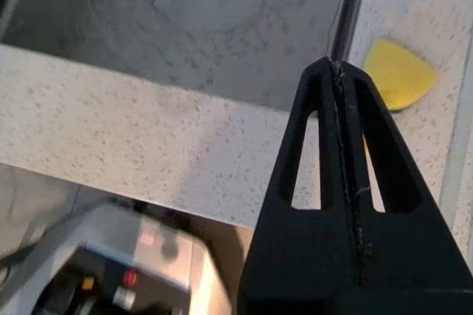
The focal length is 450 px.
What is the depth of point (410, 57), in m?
0.402
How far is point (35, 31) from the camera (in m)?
0.637
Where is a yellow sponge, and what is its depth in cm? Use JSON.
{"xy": [404, 76], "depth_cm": 39.8}
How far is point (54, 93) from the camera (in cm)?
40.7
